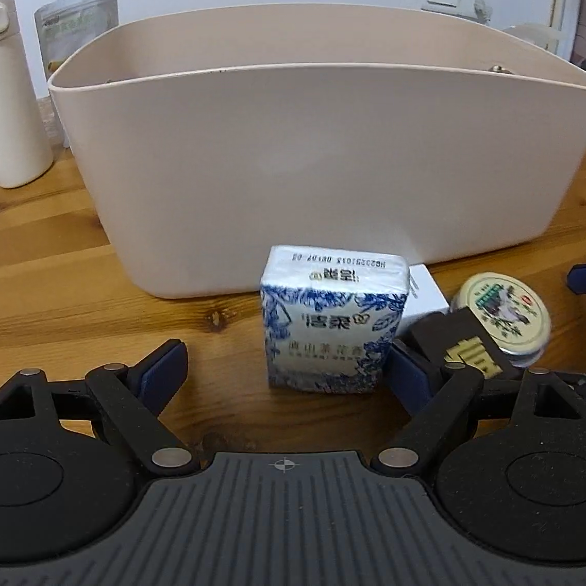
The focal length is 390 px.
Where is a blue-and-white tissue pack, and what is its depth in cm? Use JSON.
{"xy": [331, 323], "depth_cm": 11.9}
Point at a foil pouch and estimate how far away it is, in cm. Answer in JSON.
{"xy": [76, 32], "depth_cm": 28.8}
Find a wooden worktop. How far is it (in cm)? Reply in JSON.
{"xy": [30, 298], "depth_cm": 19.8}
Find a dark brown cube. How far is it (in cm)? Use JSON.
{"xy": [463, 344], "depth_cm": 13.8}
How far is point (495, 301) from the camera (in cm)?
16.7
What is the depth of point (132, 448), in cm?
6.3
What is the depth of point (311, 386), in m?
0.154
